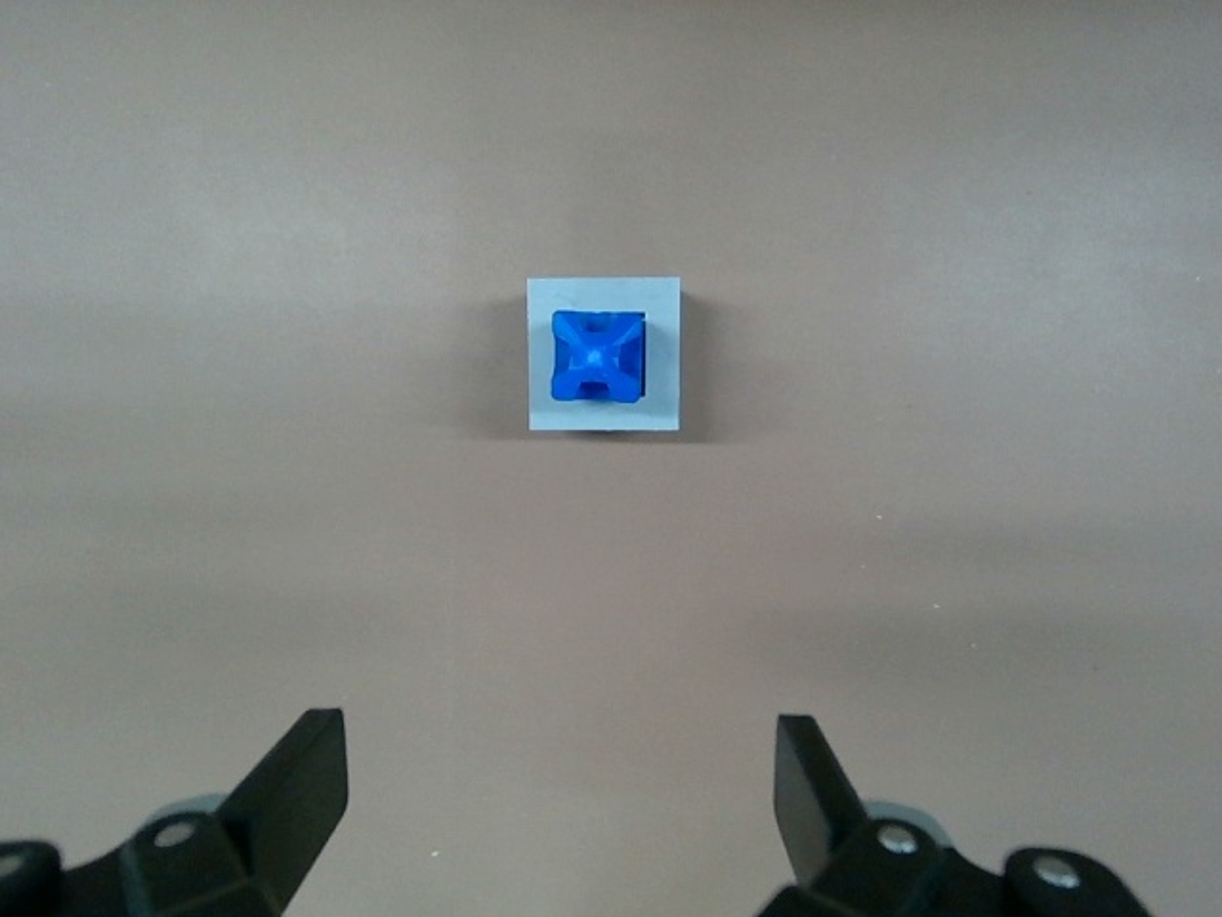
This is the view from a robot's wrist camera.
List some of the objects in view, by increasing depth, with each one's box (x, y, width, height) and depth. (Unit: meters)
1. blue plastic object: [552, 311, 93, 92]; 0.423 m
2. light blue square block: [527, 277, 153, 155]; 0.428 m

